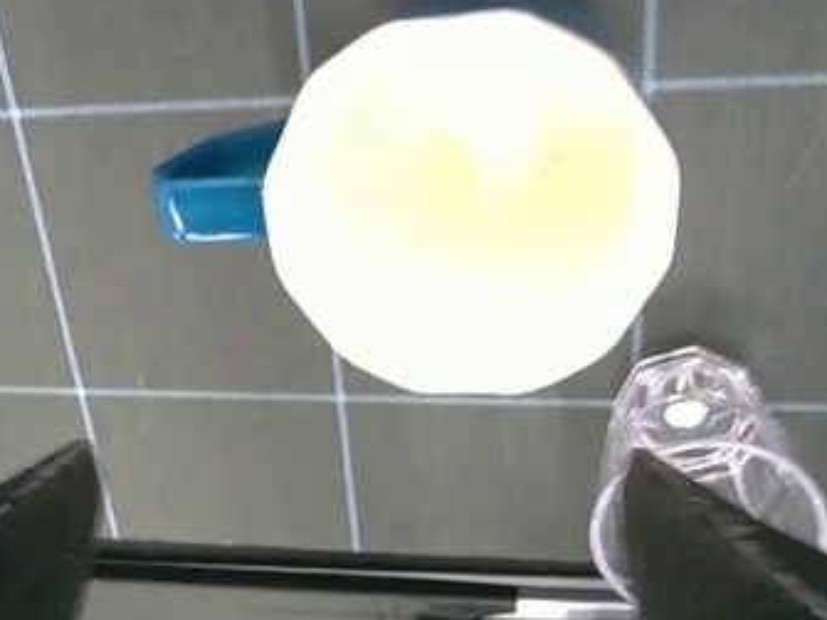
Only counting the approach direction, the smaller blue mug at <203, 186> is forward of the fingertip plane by 0.085 m.
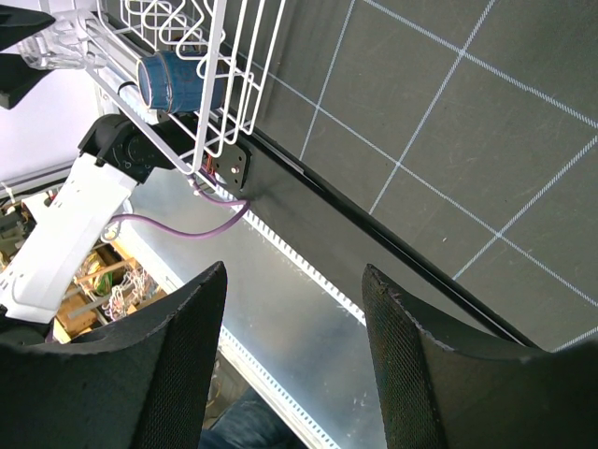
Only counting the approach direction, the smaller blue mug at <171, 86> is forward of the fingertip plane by 0.269 m.
